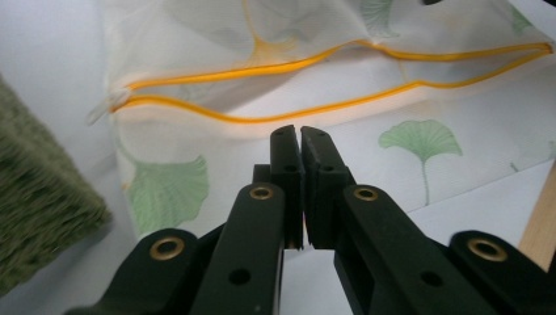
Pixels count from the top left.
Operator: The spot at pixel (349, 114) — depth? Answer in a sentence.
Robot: The distance from the camera to the spot at pixel (349, 114) is 7.9 inches.
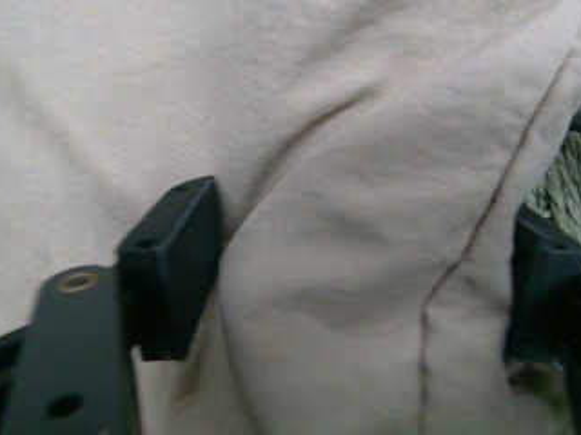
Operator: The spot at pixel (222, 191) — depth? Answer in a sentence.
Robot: The distance from the camera to the spot at pixel (222, 191) is 4.0 inches.
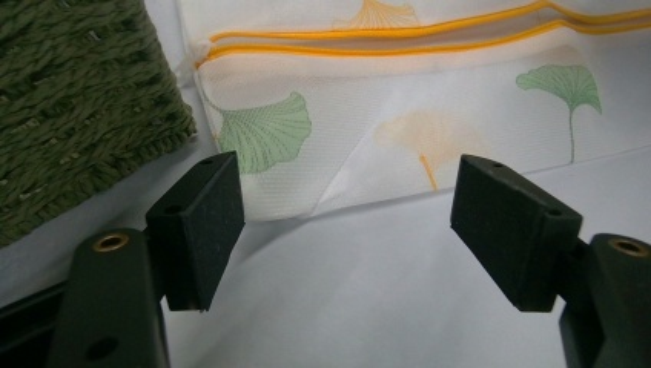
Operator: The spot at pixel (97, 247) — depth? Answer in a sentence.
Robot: The distance from the camera to the spot at pixel (97, 247) is 2.6 inches.
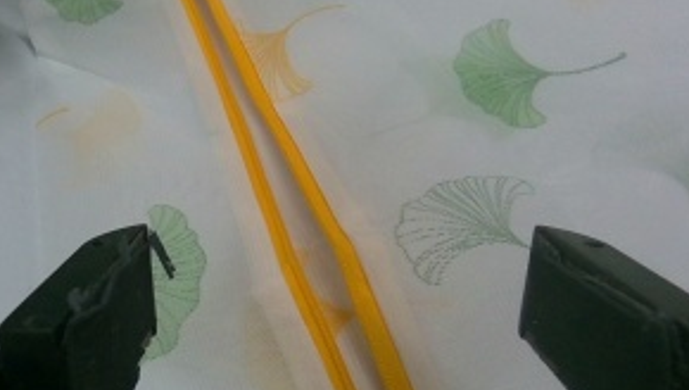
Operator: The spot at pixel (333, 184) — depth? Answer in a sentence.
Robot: The distance from the camera to the spot at pixel (333, 184) is 7.2 inches.
